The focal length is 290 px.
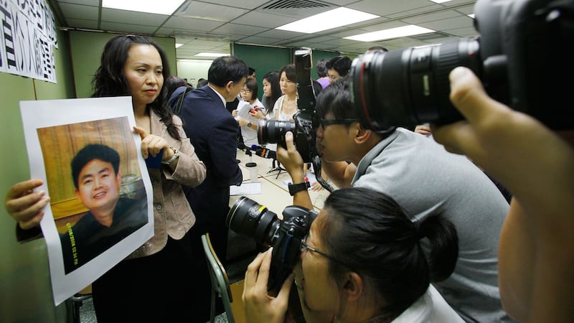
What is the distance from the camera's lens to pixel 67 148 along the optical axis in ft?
2.28

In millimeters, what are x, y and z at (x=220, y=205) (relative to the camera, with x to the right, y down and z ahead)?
(-389, 259, 1723)

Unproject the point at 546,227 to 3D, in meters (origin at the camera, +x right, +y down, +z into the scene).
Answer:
(0.31, 0.08, 0.35)

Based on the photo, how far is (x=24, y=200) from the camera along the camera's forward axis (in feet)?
1.97

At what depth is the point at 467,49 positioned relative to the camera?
41cm

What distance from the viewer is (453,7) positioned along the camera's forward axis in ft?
12.6

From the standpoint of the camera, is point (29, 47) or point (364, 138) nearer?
point (364, 138)

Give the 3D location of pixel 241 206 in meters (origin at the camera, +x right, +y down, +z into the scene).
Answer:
(-0.14, 0.14, 0.93)

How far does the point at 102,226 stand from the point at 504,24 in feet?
2.97

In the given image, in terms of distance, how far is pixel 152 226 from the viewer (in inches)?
36.4

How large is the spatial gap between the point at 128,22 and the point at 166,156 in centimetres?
452

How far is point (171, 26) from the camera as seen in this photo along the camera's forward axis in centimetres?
474

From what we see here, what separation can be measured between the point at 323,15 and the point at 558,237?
4490mm

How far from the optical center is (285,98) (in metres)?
2.86

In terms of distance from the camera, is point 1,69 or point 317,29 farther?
point 317,29

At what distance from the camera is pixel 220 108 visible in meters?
1.61

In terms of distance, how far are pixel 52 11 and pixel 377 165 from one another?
4.13 m

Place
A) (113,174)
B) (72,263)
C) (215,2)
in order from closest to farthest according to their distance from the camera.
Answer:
1. (72,263)
2. (113,174)
3. (215,2)

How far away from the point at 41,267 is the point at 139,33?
5.23 m

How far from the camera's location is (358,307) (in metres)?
0.68

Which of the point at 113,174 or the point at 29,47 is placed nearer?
the point at 113,174

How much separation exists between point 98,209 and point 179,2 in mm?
3506

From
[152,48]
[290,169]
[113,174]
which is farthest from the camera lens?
[290,169]
